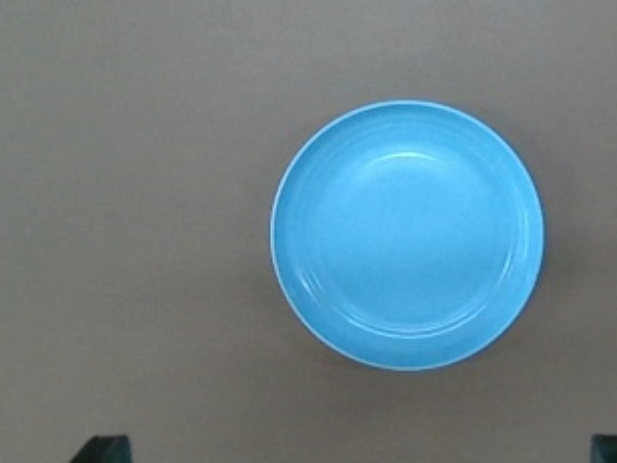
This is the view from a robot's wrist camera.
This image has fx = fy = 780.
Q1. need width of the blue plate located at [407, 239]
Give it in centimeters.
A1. 19.9 cm.

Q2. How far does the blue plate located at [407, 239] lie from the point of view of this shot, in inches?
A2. 22.9 in.

